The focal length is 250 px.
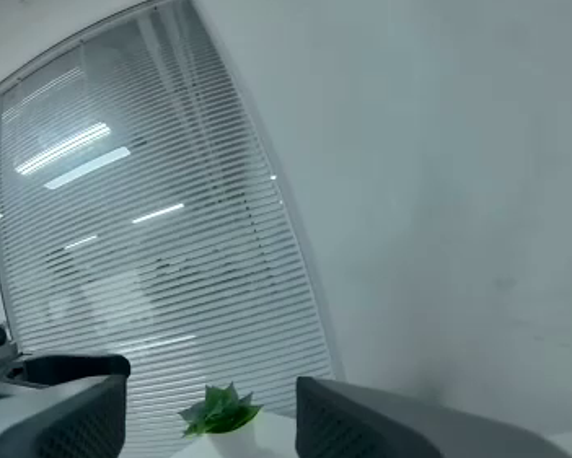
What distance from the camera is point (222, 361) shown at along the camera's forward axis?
648mm

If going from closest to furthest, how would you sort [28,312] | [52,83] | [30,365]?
1. [30,365]
2. [28,312]
3. [52,83]

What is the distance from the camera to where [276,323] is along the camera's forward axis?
69.5cm

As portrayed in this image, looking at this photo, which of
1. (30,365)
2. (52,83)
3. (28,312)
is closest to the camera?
(30,365)

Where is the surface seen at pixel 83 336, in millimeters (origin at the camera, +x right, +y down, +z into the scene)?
(-639, 353, 572)

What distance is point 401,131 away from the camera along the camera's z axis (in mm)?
725

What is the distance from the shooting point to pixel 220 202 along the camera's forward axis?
0.718m

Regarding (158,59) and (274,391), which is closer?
(274,391)

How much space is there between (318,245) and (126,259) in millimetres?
586

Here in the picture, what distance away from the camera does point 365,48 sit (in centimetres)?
71.4

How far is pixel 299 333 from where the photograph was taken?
0.704 metres

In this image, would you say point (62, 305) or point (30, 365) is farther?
point (62, 305)

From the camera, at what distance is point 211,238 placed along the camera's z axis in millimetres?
698

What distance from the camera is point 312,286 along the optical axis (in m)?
0.724

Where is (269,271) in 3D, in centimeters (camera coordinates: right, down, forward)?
(-4.4, 12.2, 71.4)

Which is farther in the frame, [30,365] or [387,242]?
[387,242]

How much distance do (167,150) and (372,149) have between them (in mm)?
626

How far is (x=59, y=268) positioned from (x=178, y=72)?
2.705 ft

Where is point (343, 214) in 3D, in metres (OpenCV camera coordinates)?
(0.162, -0.042, 0.728)

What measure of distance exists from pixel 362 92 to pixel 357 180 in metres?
0.275

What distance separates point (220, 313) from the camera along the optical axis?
2.199 ft

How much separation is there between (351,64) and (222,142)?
476 mm

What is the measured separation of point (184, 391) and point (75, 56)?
143.8cm
